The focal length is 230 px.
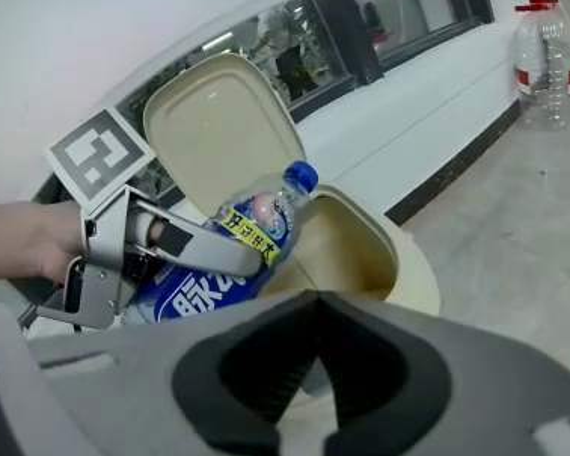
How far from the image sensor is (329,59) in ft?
2.31

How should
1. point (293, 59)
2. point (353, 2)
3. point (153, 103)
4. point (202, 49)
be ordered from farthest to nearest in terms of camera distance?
point (293, 59), point (202, 49), point (353, 2), point (153, 103)

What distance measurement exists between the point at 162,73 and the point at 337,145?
2.129ft

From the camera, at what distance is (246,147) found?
32.2cm

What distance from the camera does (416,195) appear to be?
629 millimetres

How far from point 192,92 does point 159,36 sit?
551 mm

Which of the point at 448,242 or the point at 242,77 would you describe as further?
the point at 448,242

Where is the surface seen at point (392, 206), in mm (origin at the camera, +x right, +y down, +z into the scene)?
(316, -56, 623)

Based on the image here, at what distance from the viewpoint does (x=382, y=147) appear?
518mm

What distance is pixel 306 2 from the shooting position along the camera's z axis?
0.57 metres

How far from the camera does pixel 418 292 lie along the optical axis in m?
0.17

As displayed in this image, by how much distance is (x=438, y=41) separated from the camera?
0.64 meters

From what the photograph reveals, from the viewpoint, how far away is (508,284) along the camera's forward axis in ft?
1.25

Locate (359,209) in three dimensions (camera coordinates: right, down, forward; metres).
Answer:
(0.091, -0.021, 0.268)

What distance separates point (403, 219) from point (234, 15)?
86.8 cm

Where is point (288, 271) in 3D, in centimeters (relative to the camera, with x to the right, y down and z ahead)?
(0.7, 8.6, 46.1)

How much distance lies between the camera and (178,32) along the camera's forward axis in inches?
20.97

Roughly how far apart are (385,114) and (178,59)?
678 mm

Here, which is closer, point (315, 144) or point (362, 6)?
point (315, 144)

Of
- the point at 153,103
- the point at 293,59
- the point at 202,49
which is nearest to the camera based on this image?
the point at 153,103

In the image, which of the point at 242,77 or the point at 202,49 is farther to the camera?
the point at 202,49

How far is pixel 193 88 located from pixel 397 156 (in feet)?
1.69

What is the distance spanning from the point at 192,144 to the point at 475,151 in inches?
34.79
